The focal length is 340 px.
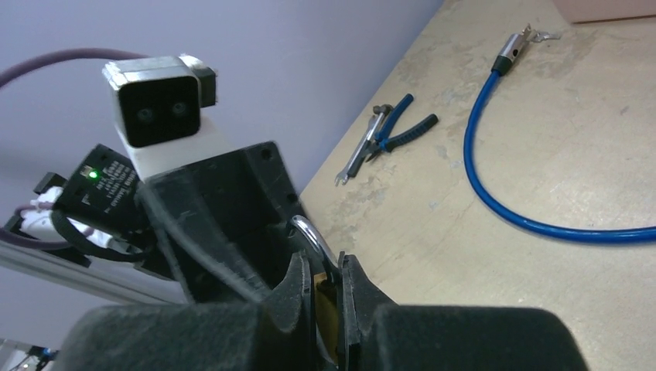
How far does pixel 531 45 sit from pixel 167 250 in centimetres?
55.5

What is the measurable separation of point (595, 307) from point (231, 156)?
324mm

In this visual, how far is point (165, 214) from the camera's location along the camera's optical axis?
164 millimetres

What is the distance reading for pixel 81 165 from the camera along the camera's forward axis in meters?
0.220

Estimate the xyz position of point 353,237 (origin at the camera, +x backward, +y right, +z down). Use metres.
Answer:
(-0.558, 0.032, 0.079)

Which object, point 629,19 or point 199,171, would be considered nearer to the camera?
point 199,171

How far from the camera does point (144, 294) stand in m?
0.693

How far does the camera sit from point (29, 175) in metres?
0.563

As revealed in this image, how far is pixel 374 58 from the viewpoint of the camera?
75.4 cm

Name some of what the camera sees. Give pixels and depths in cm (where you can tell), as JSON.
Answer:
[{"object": "silver shackle", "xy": [307, 232], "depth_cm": 17.9}, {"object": "padlock", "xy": [326, 308]}]

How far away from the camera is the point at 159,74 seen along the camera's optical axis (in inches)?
6.81

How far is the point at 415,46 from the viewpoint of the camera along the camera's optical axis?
73.8cm

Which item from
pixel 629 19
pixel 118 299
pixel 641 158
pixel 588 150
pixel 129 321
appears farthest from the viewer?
pixel 118 299

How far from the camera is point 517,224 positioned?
36.9 centimetres

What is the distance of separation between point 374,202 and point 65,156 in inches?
21.18

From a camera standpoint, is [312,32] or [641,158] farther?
[312,32]

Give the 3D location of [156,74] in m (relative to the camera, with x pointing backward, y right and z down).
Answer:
(-0.172, -0.092, -0.060)

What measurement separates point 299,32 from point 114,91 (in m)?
0.577
